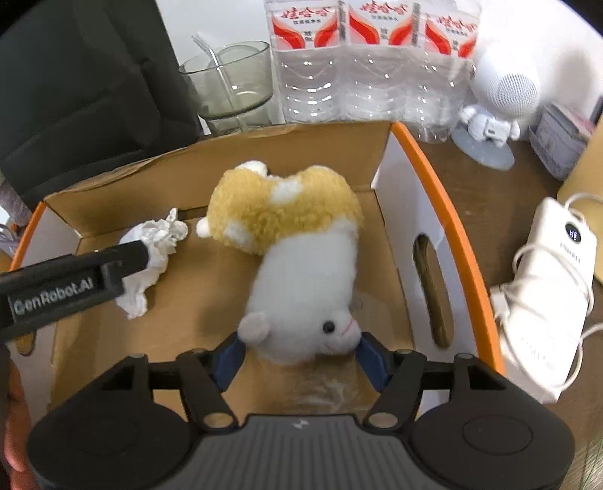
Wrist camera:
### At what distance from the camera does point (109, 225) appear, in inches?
8.5

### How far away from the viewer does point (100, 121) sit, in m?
0.161

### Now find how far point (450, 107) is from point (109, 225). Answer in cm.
35.9

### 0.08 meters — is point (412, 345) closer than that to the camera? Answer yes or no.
no

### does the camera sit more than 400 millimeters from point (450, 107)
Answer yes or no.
no

